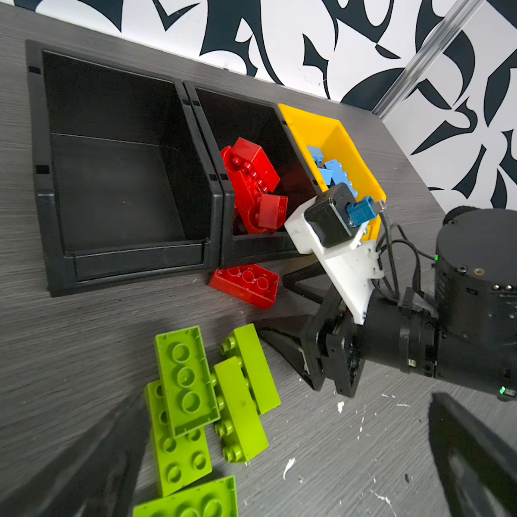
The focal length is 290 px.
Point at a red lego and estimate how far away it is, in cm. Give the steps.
Pixel: (247, 282)
Opposite edges: (218, 269), (276, 294)
Apparent size = sqrt((276 - 218)^2 + (294 - 269)^2) = 63 px
Physical size: about 6.3 cm
Distance = focal length * physical size / apparent size = 290 * 6.3 / 63 = 29.0 cm
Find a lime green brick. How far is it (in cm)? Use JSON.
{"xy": [241, 433], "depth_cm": 20.4}
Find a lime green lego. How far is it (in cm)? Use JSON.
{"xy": [192, 410], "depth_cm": 19.7}
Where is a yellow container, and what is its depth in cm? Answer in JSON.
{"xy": [319, 132], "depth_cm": 44.1}
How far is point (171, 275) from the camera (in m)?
0.246
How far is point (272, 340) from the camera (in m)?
0.272
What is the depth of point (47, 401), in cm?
18.6
